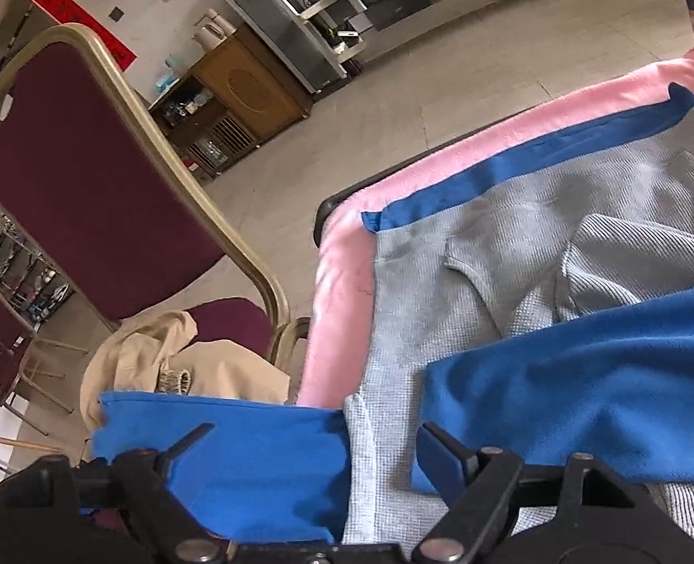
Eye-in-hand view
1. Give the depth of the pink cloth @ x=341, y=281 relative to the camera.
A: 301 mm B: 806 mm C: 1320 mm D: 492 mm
D
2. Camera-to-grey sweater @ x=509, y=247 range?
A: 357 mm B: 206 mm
A
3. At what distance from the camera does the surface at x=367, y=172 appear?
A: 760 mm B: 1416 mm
B
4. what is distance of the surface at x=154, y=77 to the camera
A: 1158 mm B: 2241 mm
B
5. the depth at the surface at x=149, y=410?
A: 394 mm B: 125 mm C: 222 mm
A
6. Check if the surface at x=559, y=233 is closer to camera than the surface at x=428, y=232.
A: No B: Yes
B
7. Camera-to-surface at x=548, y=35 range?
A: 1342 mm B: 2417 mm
A
